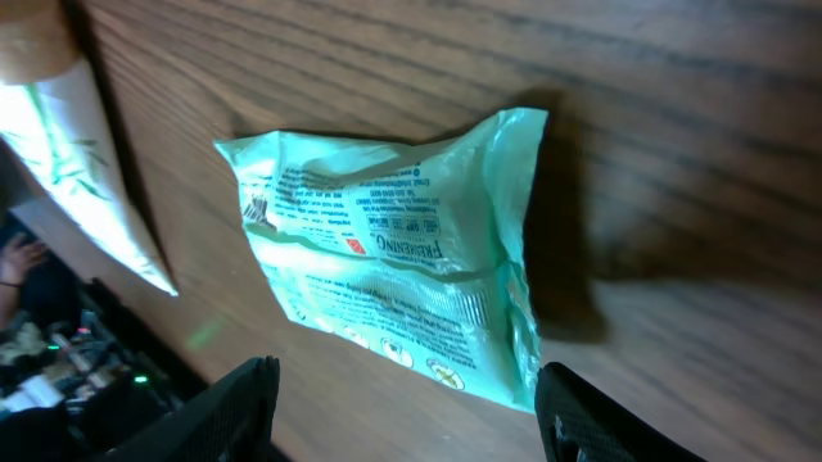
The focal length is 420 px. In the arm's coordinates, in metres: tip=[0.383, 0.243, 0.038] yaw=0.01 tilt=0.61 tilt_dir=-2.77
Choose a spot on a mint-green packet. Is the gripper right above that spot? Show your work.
Mint-green packet: at (383, 220)
Spot straight below the gripper: (448, 326)
Gap right in the picture ≈ -0.023 m
Gap up in the picture ≈ 0.023 m
Picture right, in the arm's axes = (cos(yaw), sin(yaw)) = (cos(0.01), sin(0.01)) = (1.000, 0.010)
Picture up, in the arm's axes = (-sin(yaw), cos(yaw)) = (-0.010, 1.000)
Move = gap right × picture right + gap up × picture up = -0.023 × (1.000, 0.010) + 0.023 × (-0.010, 1.000) = (-0.023, 0.023) m
New position = tip + move = (0.383, 0.243) + (-0.023, 0.023) = (0.360, 0.266) m
Distance to move = √((-0.023)² + 0.023²) = 0.033 m
Lined up (within 0.02 m)? 0.033 ≥ 0.02, so no
